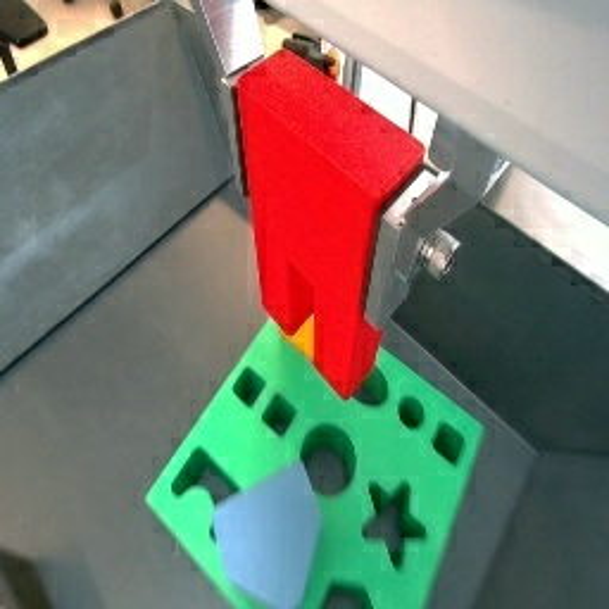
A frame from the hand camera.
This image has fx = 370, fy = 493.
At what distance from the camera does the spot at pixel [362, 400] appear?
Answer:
0.425m
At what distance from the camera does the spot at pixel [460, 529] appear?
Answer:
0.366m
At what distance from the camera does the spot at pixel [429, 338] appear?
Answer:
0.444m
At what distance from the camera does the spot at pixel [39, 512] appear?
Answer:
0.371m
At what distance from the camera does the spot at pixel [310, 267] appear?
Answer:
0.146m
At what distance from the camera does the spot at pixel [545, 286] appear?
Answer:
0.324m
